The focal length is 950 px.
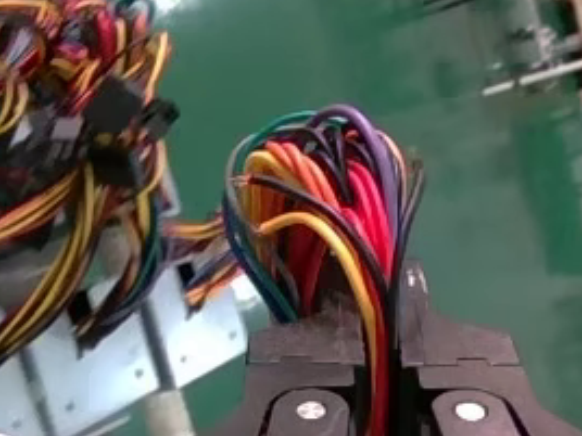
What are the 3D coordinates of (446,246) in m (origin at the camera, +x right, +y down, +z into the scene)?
(0.589, 0.110, 3.583)

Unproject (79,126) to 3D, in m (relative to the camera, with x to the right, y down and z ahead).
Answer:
(-0.080, -0.034, 0.364)

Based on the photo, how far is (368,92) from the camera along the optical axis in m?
3.269

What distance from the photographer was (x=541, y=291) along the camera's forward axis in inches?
171.66

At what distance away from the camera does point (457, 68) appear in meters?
4.001

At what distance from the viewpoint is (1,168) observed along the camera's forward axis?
0.365 meters

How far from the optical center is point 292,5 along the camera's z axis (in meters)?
2.968

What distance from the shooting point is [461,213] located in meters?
3.749

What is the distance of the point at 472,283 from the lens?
146.86 inches

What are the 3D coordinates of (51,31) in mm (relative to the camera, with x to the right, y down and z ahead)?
(-97, -75, 392)

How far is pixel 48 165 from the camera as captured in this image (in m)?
0.373

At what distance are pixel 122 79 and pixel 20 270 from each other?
0.337 feet

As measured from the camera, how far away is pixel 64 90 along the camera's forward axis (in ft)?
1.281
